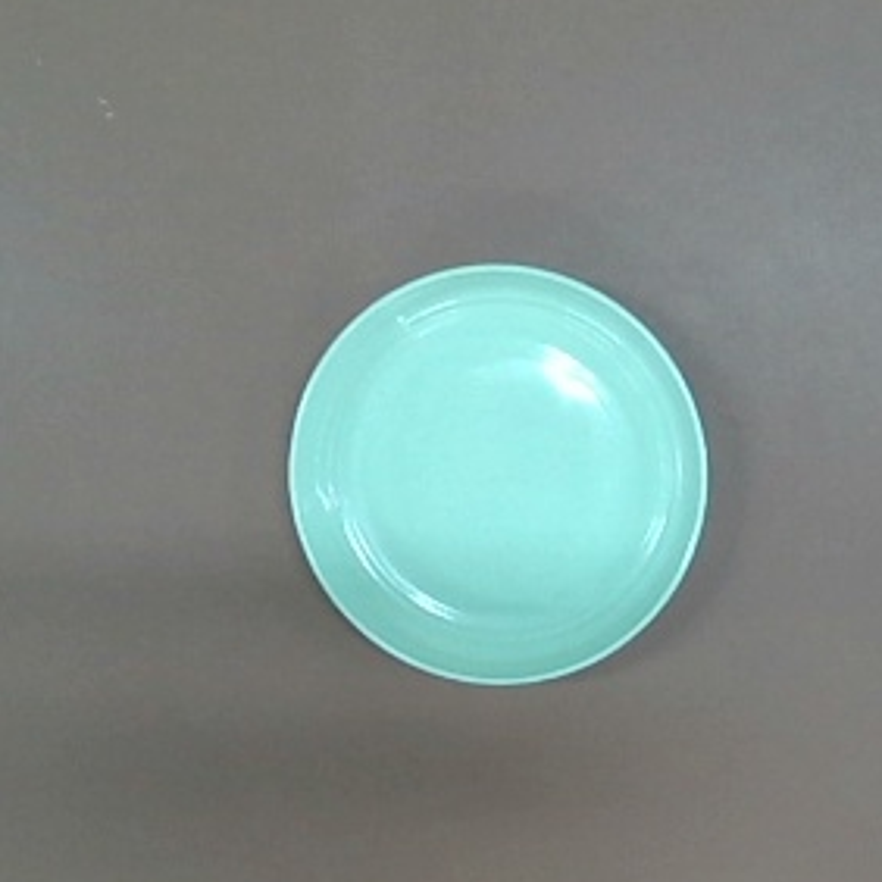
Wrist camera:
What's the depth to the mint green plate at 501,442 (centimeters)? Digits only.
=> 59.1
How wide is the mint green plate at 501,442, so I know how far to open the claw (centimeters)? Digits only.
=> 19.8
